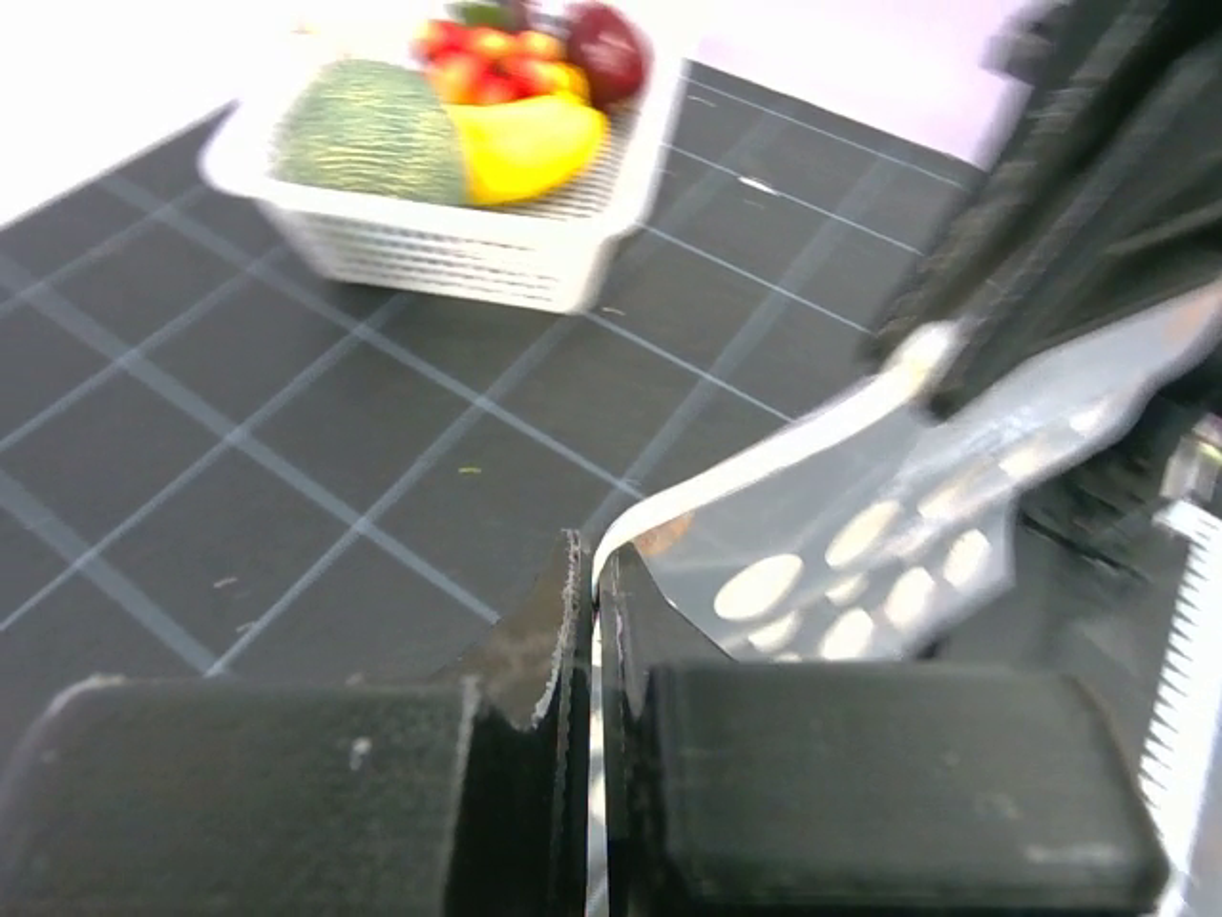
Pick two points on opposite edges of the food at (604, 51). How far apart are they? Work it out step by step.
Physical span ≈ 5.8 cm
Endpoints: (577, 66), (638, 33)
Span in the image = √((638 - 577)² + (66 - 33)²) = 69 px
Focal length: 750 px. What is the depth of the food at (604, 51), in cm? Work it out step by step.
Depth = focal length · physical span / span in the image = 750 · 5.8 / 69 = 63.0 cm
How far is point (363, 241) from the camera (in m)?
0.472
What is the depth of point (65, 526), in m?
0.416
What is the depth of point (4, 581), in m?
0.396
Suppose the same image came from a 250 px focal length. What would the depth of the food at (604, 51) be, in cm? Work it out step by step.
Depth = focal length · physical span / span in the image = 250 · 5.8 / 69 = 21.0 cm
